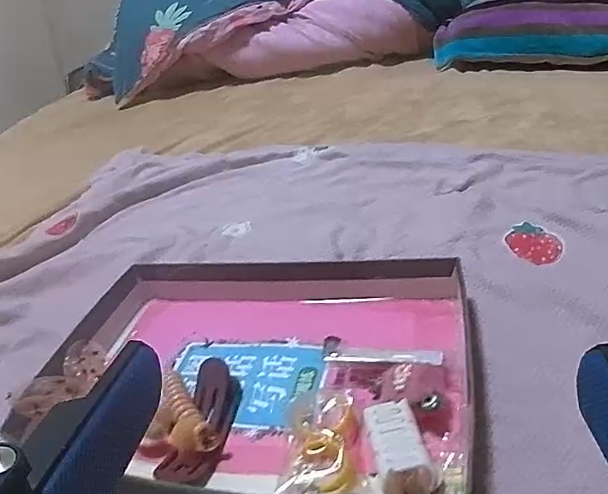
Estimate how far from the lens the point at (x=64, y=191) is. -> 84.6 cm
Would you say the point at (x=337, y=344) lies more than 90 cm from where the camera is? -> No
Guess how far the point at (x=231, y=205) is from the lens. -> 63.4 cm
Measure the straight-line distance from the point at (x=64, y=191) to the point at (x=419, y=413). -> 74.6 cm
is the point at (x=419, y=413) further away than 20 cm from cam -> Yes
